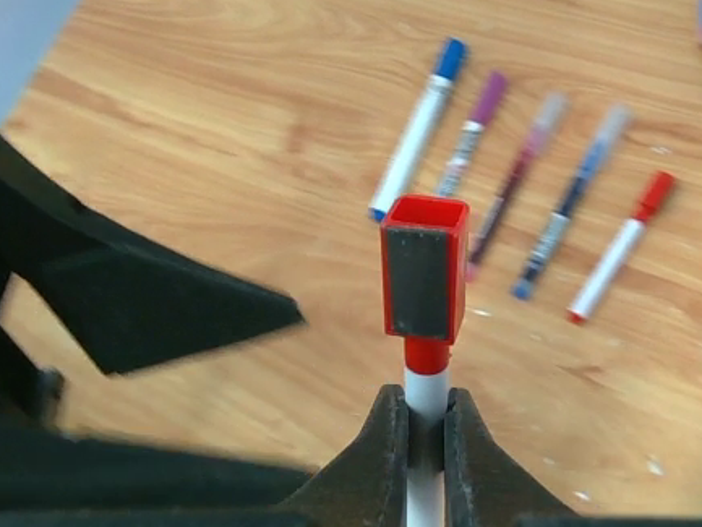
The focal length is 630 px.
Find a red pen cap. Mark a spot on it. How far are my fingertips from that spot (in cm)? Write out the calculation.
Where the fingertips would meet: pixel (407, 401), depth ≈ 14.9 cm
Red pen cap: pixel (423, 226), depth ≈ 10.3 cm
Ahead = object depth − fingertip depth = 10.3 − 14.9 = -4.6 cm
Right of the fingertips ≈ 0.5 cm
Down from the fingertips ≈ -3.5 cm
Total distance = √(ahead² + right² + down²) = √((-4.6)² + 0.5² + (-3.5)²) = 5.8 cm
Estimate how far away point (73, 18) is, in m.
0.610
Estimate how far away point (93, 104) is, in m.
0.566
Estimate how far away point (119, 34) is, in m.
0.582
